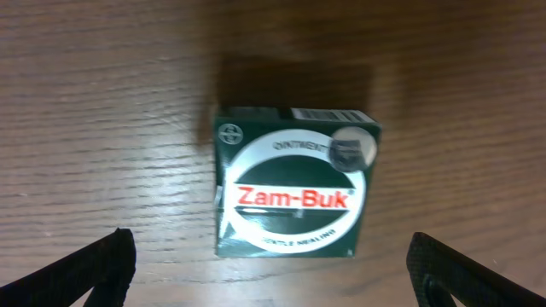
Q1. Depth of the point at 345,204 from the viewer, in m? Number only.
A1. 0.109

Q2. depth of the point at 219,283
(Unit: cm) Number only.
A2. 16.2

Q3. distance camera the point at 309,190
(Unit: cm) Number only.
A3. 10.6

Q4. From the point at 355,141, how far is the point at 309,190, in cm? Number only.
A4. 2.5

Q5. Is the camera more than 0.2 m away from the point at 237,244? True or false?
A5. False

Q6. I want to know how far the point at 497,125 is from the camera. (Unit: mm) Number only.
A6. 128

